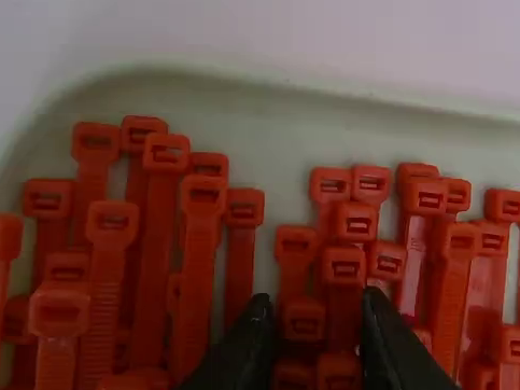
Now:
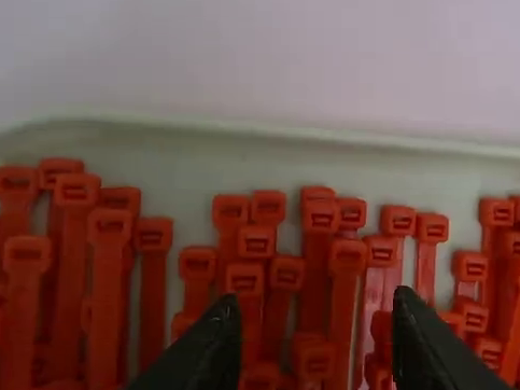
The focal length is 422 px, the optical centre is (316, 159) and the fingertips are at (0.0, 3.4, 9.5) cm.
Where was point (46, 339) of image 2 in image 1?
[129, 321]
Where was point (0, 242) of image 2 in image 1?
[80, 209]
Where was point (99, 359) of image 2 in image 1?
[187, 346]
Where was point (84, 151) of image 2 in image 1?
[169, 109]
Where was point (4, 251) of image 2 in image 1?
[87, 218]
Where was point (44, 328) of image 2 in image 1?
[125, 308]
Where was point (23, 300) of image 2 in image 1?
[106, 274]
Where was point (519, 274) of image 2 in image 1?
out of view
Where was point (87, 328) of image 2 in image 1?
[174, 310]
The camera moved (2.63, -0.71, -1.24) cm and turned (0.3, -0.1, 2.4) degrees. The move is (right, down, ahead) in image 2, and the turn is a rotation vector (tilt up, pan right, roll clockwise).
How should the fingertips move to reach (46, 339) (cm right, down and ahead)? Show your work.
Match in image 1: (129, 321)
Lens distortion: small
With the camera's turn undone = (129, 321) rotated by (-0.3, 0.1, -2.4) degrees = (136, 331)
Disparity in x = 136 − 46 = 90 px
Pixels from centre = 136 − 316 = -180 px
Depth = (focal length × move right − pixels from centre × move ahead) ÷ disparity = (422 × 2.63 − (-180) × (-1.24)) ÷ 90 = (1109.86 − 223.2) ÷ 90 = 886.66 ÷ 90 = 9.9 cm
Right of the camera = (x − centre x) × depth ÷ focal length = (46 − 316) × 9.9 ÷ 422 = -6.3 cm
Down from the camera = (y − centre y) × depth ÷ focal length = (339 − 159) × 9.9 ÷ 422 = 4.2 cm
Offset = (right, down, depth) − fingertips = (-6.3, 4.2, 9.9) − (0.0, 3.4, 9.5) = (-6.3, 0.8, 0.4) cm
Would the fingertips close on that exact spot? no
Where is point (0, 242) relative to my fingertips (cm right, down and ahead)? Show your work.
Match in image 1: (80, 209)
Lens distortion: small
With the camera's turn undone = (80, 209) rotated by (-0.3, 0.1, -2.4) degrees = (83, 221)
Disparity in x = 83 − 0 = 83 px
Pixels from centre = 83 − 316 = -233 px
Depth = (focal length × move right − pixels from centre × move ahead) ÷ disparity = (422 × 2.63 − (-233) × (-1.24)) ÷ 83 = (1109.86 − 288.92) ÷ 83 = 820.94 ÷ 83 = 9.9 cm
Right of the camera = (x − centre x) × depth ÷ focal length = (0 − 316) × 9.9 ÷ 422 = -7.4 cm
Down from the camera = (y − centre y) × depth ÷ focal length = (242 − 159) × 9.9 ÷ 422 = 1.9 cm
Offset = (right, down, depth) − fingertips = (-7.4, 1.9, 9.9) − (0.0, 3.4, 9.5) = (-7.4, -1.5, 0.4) cm
Would the fingertips close on that exact spot? no
